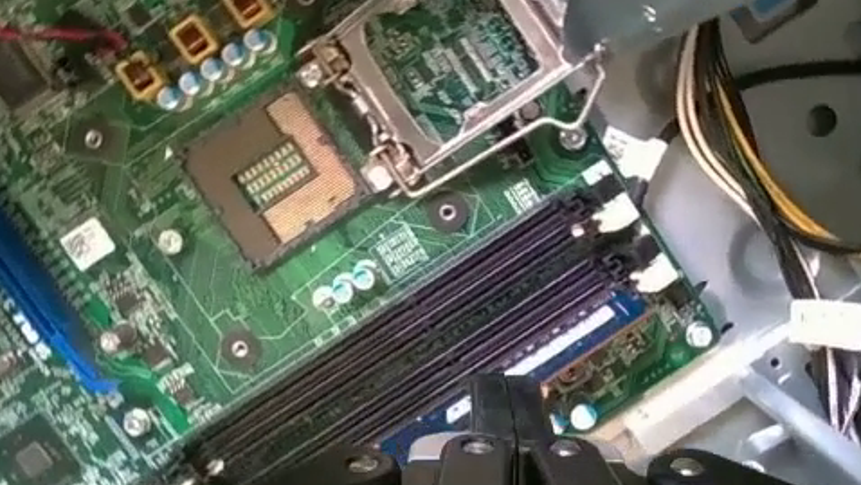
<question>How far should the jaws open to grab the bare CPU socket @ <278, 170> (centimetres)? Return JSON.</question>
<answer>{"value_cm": 4.0}</answer>
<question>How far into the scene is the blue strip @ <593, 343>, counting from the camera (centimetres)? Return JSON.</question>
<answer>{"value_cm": 18.2}</answer>
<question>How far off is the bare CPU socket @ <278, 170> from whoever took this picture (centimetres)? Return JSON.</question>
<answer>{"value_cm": 20.8}</answer>
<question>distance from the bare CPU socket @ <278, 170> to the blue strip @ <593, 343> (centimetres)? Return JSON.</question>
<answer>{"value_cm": 10.2}</answer>
